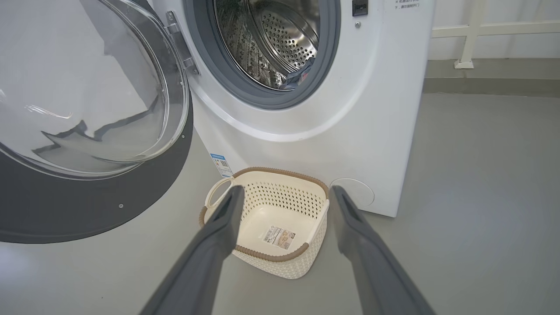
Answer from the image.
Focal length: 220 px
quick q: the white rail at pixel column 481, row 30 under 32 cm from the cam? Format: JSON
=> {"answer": false}
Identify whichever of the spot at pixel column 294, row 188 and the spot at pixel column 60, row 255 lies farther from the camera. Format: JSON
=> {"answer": "spot at pixel column 60, row 255"}
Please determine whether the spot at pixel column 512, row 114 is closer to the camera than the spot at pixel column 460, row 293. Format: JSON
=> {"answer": false}
